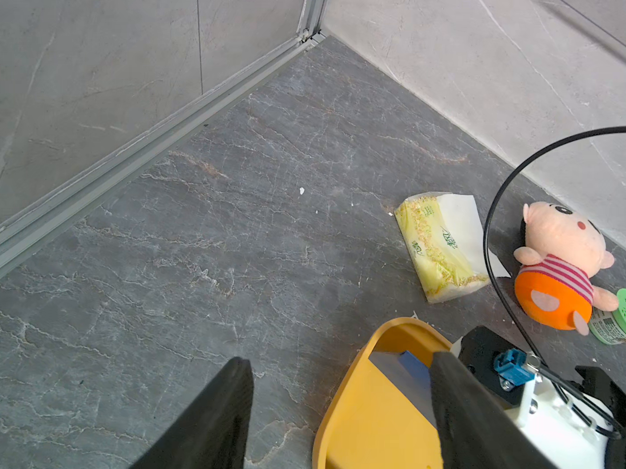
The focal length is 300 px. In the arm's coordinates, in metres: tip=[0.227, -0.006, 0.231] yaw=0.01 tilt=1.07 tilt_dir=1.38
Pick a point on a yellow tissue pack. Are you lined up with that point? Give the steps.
Yellow tissue pack: pixel (438, 220)
Where the gripper would land, going straight down: (259, 398)
Gap right in the picture ≈ 0.196 m
Gap up in the picture ≈ 0.185 m
Picture right, in the arm's axes = (cos(yaw), sin(yaw)) = (cos(0.01), sin(0.01)) = (1.000, 0.010)
Picture up, in the arm's axes = (-sin(yaw), cos(yaw)) = (-0.010, 1.000)
Move = gap right · picture right + gap up · picture up = 0.196 · (1.000, 0.010) + 0.185 · (-0.010, 1.000) = (0.194, 0.187) m
Goal = tip + move = (0.227, -0.006) + (0.194, 0.187) = (0.421, 0.181) m
Distance to move = √(0.194² + 0.187²) = 0.269 m
Lined up (within 0.02 m)? 0.269 ≥ 0.02, so no
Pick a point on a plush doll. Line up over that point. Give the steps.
Plush doll: pixel (563, 255)
Where the gripper would land, going straight down: (259, 398)
Gap right in the picture ≈ 0.372 m
Gap up in the picture ≈ 0.154 m
Picture right, in the arm's axes = (cos(yaw), sin(yaw)) = (cos(0.01), sin(0.01)) = (1.000, 0.010)
Picture up, in the arm's axes = (-sin(yaw), cos(yaw)) = (-0.010, 1.000)
Move = gap right · picture right + gap up · picture up = 0.372 · (1.000, 0.010) + 0.154 · (-0.010, 1.000) = (0.370, 0.158) m
Goal = tip + move = (0.227, -0.006) + (0.370, 0.158) = (0.597, 0.152) m
Distance to move = √(0.370² + 0.158²) = 0.402 m
Lined up before moving (within 0.02 m)? 0.402 ≥ 0.02, so no
